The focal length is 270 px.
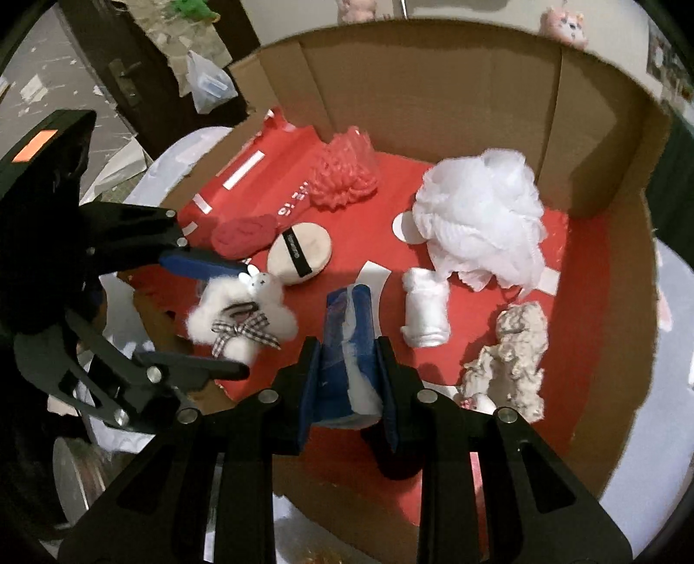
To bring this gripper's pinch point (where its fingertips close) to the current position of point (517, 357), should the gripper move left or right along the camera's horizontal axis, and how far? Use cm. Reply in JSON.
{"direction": "right", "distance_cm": 8.0}

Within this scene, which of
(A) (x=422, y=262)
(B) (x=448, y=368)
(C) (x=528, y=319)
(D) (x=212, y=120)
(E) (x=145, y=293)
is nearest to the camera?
(C) (x=528, y=319)

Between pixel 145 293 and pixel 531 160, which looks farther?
pixel 145 293

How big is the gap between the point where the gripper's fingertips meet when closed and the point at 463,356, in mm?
72

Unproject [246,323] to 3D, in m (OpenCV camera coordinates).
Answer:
(-0.051, 0.024, 0.130)

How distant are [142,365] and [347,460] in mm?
121

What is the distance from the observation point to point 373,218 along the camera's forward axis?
0.21m

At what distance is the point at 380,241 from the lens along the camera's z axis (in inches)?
7.78

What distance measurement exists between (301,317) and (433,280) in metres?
0.09

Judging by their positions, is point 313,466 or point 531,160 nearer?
point 313,466

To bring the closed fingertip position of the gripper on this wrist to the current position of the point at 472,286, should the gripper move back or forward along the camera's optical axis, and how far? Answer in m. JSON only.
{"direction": "forward", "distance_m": 0.023}

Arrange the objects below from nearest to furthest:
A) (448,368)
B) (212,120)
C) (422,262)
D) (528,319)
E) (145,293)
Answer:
(528,319), (448,368), (422,262), (145,293), (212,120)

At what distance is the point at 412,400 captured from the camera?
3.03 inches

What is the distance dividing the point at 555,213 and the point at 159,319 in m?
0.35

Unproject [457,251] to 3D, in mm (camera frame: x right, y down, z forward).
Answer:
(61, -14, 135)

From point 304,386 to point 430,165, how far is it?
0.22 m

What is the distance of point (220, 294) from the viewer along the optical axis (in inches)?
5.55

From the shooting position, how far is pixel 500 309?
151 millimetres

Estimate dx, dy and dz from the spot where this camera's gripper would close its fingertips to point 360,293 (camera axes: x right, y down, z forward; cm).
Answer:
(0.7, -2.8, 0.8)

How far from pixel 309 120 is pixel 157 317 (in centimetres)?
25.5

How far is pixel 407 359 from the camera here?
0.501 ft

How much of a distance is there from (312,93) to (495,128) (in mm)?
178

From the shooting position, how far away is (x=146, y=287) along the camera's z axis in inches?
8.31

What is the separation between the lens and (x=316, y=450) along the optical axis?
0.439ft

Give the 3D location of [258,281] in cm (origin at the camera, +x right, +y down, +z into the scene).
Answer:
(-4.9, 0.3, 14.7)

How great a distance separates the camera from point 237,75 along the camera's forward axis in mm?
204
